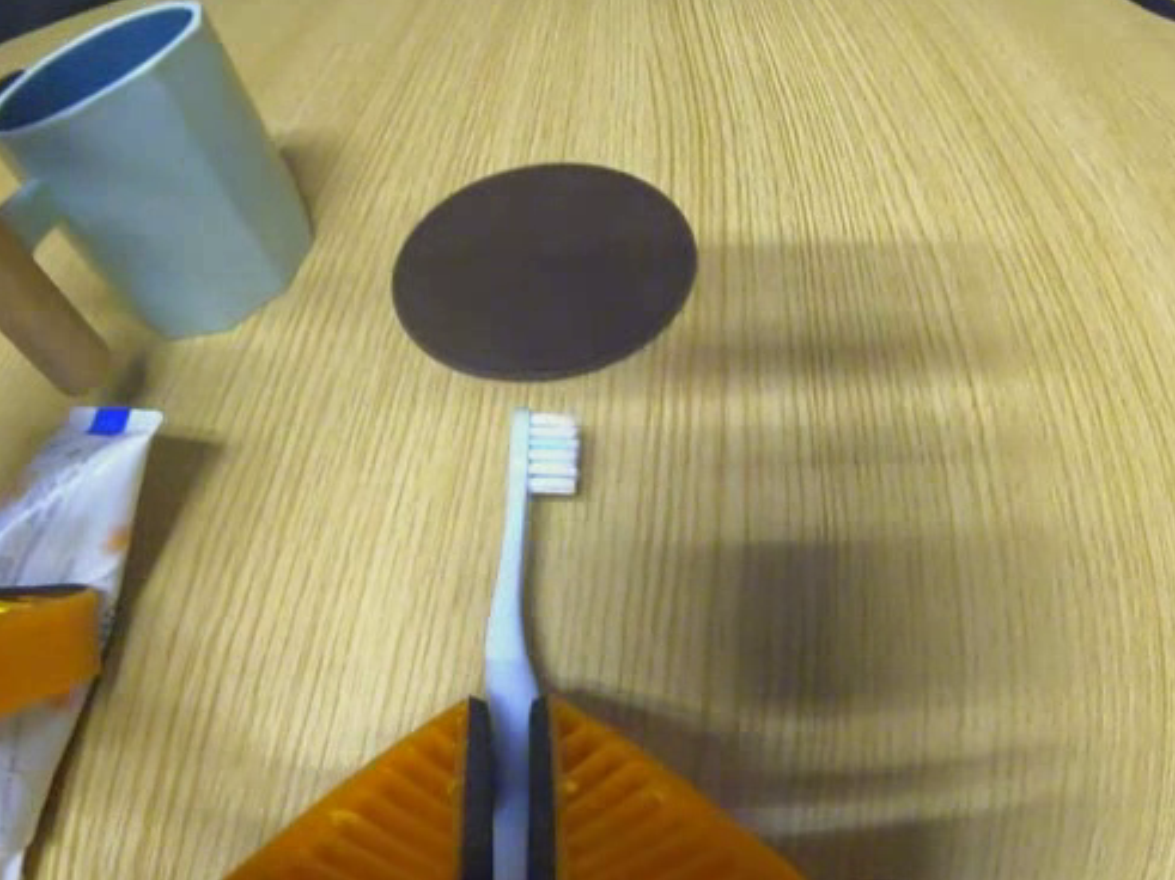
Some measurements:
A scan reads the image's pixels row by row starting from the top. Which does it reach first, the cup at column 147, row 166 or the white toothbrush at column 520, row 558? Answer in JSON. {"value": "the cup"}
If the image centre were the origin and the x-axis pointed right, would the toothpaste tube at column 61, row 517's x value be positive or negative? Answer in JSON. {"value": "negative"}
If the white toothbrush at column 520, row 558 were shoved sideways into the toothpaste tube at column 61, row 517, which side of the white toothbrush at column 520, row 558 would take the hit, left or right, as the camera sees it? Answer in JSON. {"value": "left"}
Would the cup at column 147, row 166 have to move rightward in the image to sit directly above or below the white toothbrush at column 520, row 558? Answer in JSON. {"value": "yes"}
